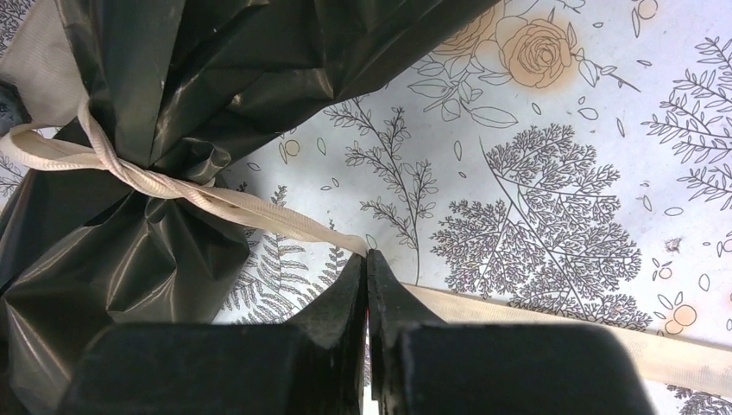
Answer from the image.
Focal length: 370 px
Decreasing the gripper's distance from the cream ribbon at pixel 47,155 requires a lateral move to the left.
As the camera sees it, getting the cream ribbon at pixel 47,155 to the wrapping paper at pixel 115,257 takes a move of 0.3 cm right, 3.2 cm down and 2.4 cm forward.
